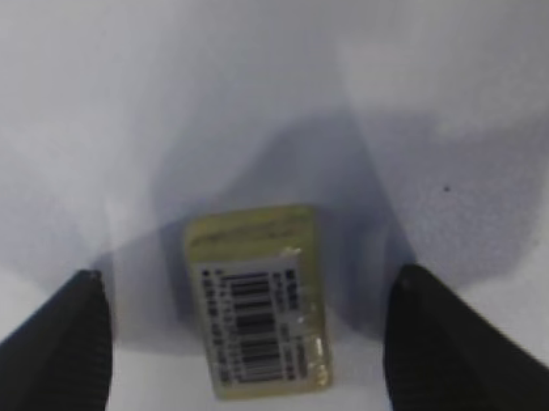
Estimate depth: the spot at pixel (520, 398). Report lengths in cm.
7.9
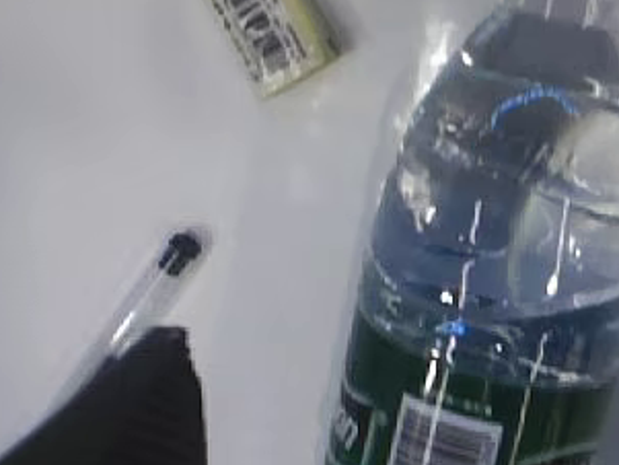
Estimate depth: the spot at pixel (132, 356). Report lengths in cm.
11.3
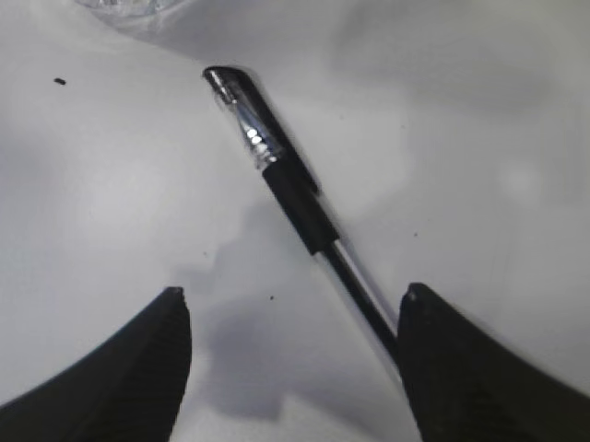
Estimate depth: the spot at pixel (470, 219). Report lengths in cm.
13.8
